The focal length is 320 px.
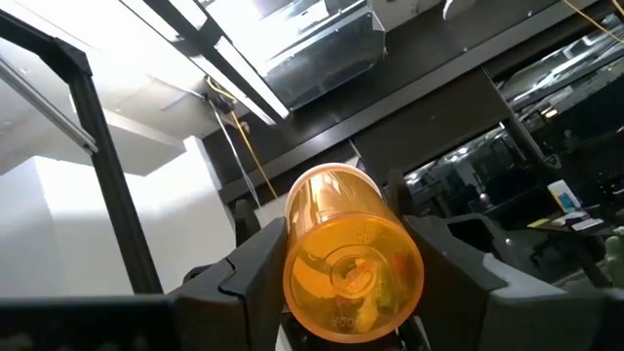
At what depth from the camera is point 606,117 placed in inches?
119.92

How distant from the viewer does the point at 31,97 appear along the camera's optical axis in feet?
1.78

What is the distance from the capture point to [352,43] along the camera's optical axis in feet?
9.79

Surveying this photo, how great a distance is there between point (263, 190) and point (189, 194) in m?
0.84

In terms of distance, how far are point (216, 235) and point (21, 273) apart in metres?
1.55

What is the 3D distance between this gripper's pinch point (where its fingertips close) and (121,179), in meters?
0.61

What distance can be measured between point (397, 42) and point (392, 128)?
3.195 feet

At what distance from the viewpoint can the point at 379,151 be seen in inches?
140.04

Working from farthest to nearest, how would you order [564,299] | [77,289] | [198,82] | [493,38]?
[493,38] → [198,82] → [77,289] → [564,299]

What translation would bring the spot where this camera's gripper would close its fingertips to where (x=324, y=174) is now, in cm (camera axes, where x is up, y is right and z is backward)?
(1.9, -0.8, -1.6)

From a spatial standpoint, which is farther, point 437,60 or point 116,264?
point 437,60

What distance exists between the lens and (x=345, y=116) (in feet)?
11.93

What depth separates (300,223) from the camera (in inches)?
3.69

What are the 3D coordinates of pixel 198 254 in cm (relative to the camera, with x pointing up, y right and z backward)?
(-84.0, -126.4, -331.8)

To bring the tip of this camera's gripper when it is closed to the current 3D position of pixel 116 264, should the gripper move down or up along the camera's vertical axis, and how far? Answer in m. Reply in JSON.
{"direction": "down", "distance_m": 0.766}

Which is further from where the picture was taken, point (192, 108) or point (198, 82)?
point (192, 108)

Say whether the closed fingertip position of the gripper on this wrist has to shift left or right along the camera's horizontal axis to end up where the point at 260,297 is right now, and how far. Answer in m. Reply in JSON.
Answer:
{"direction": "left", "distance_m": 0.023}

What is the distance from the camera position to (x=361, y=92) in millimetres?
3610

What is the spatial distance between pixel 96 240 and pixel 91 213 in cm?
28.6

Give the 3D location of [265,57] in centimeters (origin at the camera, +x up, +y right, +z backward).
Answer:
(99.6, -44.3, -265.2)

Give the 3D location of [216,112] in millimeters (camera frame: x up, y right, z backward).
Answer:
(724, -1169, -3637)

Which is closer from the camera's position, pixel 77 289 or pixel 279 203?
pixel 77 289

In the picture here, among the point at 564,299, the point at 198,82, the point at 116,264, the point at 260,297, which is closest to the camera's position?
the point at 564,299

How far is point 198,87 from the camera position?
313.1 centimetres

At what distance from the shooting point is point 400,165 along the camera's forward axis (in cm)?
349.1

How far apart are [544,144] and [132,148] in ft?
14.01

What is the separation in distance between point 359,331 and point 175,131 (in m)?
3.94
